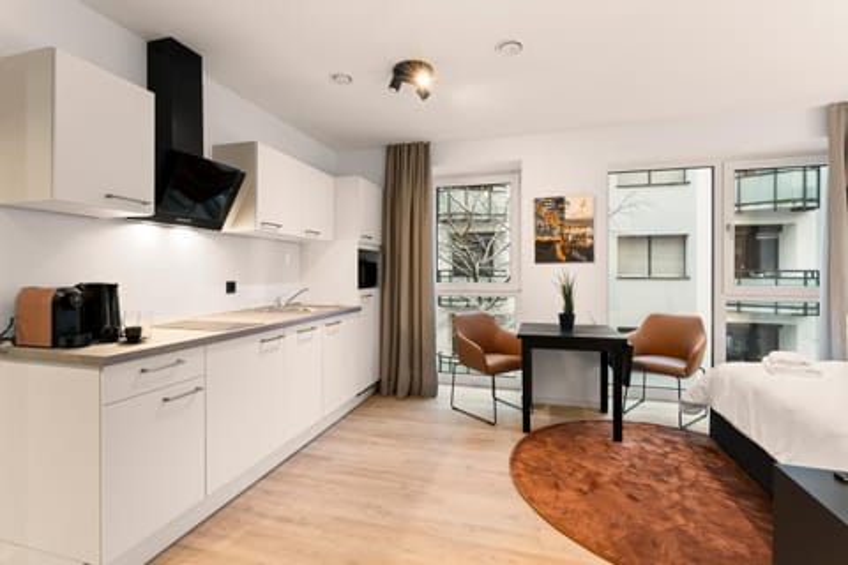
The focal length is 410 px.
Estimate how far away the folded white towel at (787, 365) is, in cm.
240.4
